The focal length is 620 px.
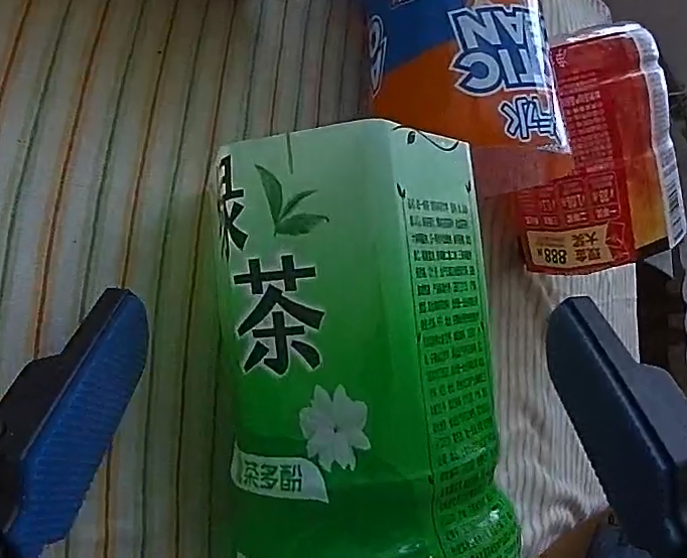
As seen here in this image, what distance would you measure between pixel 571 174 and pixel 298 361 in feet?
0.531

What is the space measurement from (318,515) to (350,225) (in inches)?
2.13

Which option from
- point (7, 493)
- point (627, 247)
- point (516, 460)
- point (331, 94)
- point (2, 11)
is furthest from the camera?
point (516, 460)

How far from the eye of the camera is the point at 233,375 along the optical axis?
119mm

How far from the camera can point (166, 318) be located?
0.137m

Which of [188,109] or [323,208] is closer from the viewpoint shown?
[323,208]

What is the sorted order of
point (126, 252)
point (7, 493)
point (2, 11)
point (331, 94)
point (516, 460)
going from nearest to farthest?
point (7, 493), point (2, 11), point (126, 252), point (331, 94), point (516, 460)

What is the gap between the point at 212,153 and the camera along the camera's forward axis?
0.150m

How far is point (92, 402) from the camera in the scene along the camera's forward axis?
0.305 ft

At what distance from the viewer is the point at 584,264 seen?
0.785 ft

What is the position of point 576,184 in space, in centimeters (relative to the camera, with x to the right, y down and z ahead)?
(9.2, -3.4, 23.0)

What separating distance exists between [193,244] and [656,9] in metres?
0.761

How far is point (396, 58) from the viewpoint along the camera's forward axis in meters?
0.170

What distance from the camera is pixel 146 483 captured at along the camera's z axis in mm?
129

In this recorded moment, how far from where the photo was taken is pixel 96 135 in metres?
0.124

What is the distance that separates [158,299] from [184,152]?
0.036m

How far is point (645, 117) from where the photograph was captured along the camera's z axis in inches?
8.63

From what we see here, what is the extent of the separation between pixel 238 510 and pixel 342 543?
2.6 centimetres

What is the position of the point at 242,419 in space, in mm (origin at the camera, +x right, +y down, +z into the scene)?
(-19, 28, 119)

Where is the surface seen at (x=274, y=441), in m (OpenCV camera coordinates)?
(-0.013, 0.031, 0.113)

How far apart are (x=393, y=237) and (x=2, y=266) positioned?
74mm

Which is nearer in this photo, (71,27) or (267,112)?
(71,27)

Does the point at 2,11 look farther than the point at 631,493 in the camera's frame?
Yes
